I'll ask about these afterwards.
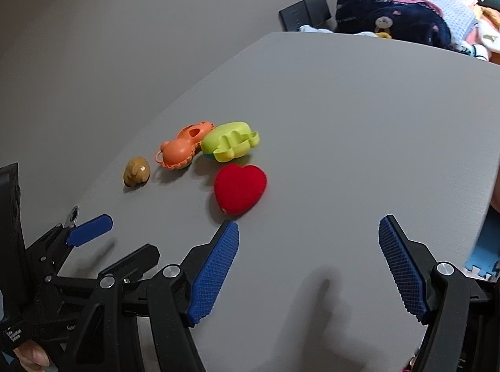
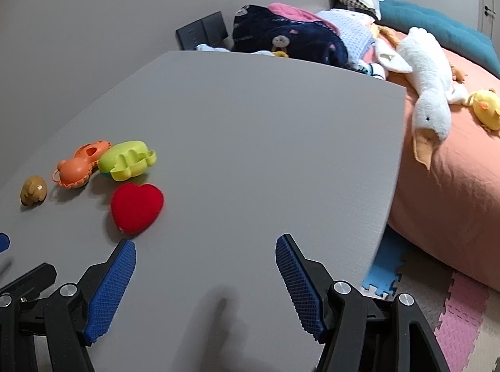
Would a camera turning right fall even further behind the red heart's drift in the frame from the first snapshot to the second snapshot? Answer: yes
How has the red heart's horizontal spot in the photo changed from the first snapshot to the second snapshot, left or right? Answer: left
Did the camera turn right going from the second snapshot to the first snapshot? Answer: no
